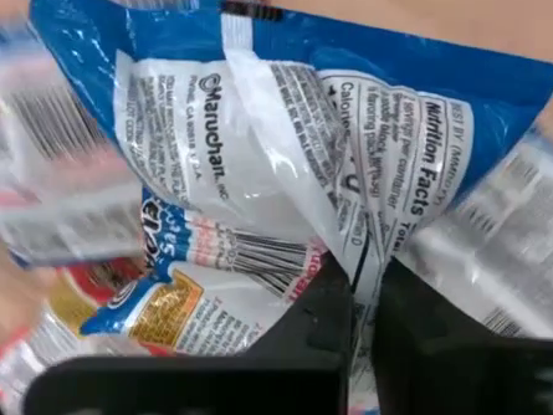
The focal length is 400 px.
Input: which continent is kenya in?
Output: kenya is in africa.
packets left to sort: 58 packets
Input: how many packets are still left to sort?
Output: there are 58 packets left to sort.
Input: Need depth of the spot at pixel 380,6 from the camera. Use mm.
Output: approximately 197 mm
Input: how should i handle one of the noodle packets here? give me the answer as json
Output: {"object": "noodle packet", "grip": "gentle pinch on the wrapper", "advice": "avoid squeezing hard so the dry noodles don't get crushed and the wrapper doesn't tear"}
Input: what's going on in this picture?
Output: a dark gripper is at a blue and white maruchan packet, with more shiny packets lying around beneath it.
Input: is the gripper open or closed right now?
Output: closed on a packet
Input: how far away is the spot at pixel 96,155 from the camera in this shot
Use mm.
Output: approximately 169 mm
